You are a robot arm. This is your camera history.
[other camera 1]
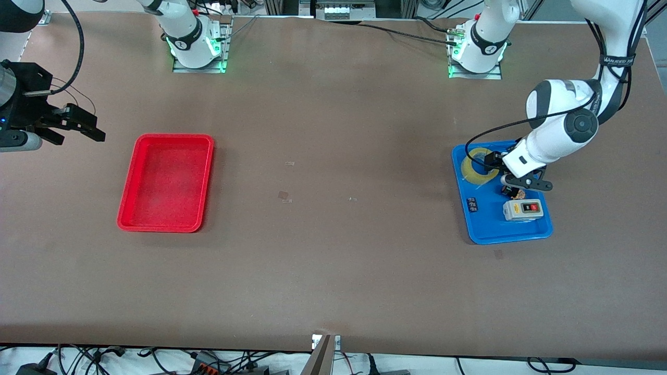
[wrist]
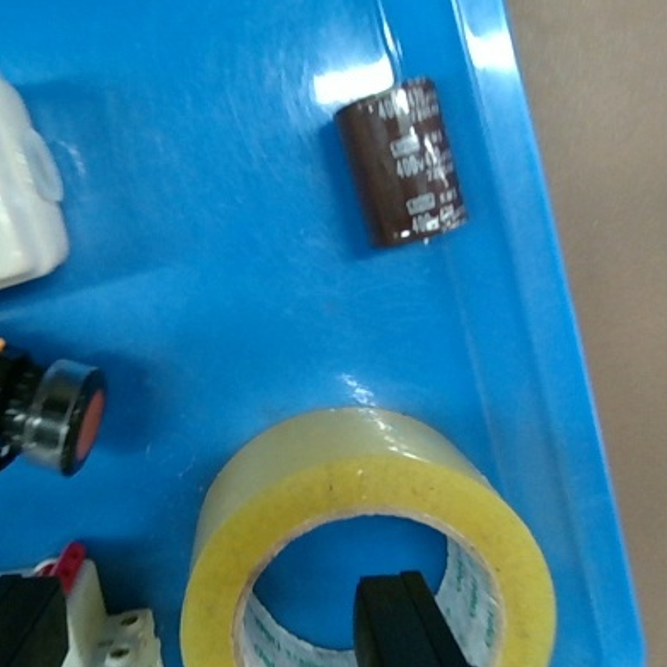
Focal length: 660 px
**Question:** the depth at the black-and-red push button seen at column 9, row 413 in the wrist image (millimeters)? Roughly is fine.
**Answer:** 194 mm

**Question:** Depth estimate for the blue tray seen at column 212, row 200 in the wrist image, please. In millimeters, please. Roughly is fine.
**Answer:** 208 mm

